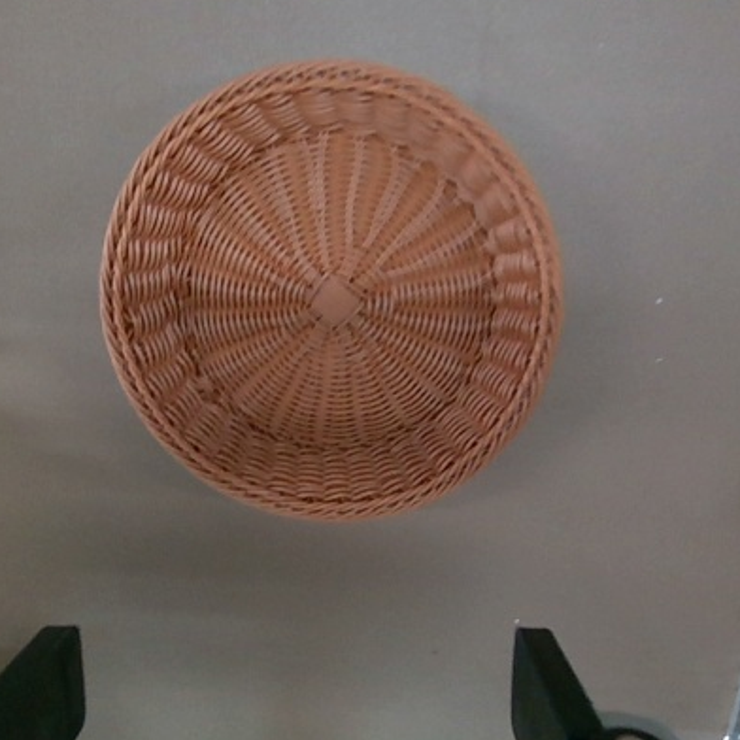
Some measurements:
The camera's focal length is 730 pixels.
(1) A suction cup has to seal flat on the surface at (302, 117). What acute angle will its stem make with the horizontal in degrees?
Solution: 32 deg
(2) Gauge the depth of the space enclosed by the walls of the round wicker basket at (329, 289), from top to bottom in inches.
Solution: 1.8 inches
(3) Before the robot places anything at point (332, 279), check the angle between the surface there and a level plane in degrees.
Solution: 4 deg
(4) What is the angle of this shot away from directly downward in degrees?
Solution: 15 deg
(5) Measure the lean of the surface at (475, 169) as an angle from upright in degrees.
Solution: 30 deg
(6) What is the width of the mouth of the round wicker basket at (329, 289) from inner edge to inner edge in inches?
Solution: 10.7 inches
